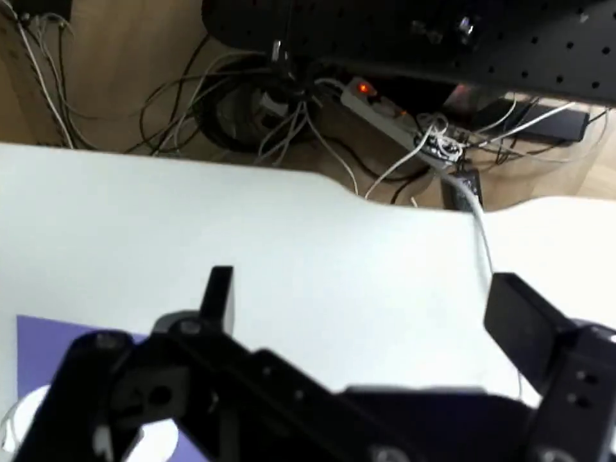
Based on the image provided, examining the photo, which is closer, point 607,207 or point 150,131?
point 607,207

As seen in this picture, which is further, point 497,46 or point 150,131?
point 150,131

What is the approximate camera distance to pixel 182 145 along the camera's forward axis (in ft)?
4.59

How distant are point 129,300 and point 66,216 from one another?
150 mm

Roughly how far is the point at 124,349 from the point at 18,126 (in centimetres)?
144.9

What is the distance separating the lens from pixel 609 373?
0.10 m

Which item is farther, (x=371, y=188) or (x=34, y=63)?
(x=34, y=63)

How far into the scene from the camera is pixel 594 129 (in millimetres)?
1187

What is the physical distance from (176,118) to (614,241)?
1.18m

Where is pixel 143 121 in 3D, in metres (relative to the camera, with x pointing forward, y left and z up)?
(1.414, 0.505, 0.336)

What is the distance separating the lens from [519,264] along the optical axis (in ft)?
1.80

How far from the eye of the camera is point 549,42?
0.44 m

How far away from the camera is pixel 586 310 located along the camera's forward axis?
54.2 cm

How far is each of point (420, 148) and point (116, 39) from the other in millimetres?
964

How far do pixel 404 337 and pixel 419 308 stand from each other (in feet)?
0.13

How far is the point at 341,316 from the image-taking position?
1.940ft

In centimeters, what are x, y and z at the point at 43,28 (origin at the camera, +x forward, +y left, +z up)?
(142.1, 82.5, 63.4)

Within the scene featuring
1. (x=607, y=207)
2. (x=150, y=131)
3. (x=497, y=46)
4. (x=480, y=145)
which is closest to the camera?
(x=497, y=46)

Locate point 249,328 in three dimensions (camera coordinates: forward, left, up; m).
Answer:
(0.614, 0.078, -0.129)

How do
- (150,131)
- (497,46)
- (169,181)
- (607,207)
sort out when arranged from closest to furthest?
(497,46)
(607,207)
(169,181)
(150,131)

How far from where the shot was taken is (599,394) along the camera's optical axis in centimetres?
9.1

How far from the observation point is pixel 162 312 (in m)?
0.64

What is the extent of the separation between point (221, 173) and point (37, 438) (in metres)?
0.54
